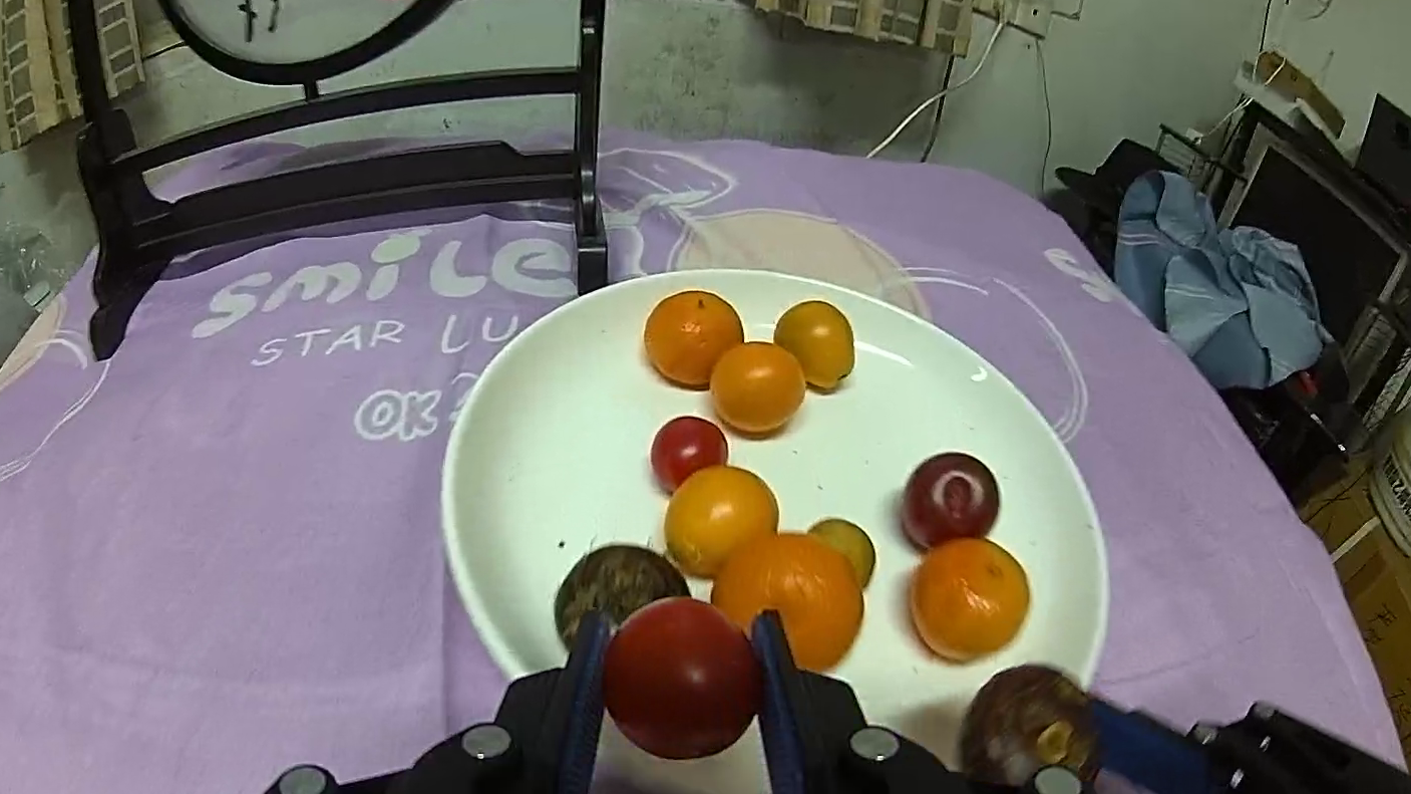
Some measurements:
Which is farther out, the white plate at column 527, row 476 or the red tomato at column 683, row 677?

The white plate.

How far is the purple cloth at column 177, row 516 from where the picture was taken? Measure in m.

About 0.20 metres.

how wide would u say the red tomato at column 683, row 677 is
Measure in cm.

About 3 centimetres.

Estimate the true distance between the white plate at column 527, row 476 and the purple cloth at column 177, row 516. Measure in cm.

About 16 centimetres.

